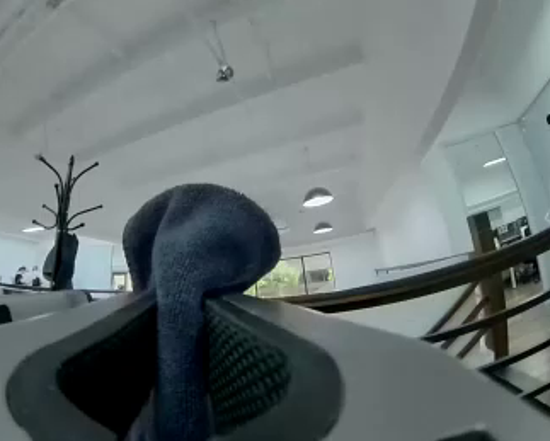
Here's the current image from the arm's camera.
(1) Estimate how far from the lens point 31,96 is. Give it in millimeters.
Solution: 2285 millimeters from the camera.
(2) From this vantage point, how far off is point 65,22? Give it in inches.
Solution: About 64.6 inches from the camera.
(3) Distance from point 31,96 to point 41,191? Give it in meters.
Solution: The distance is about 2.803 meters.
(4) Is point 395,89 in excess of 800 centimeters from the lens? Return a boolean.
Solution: False
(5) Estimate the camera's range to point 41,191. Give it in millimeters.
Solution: Around 4146 millimeters.
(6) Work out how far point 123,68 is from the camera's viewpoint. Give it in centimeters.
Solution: 254.4 centimeters or so.
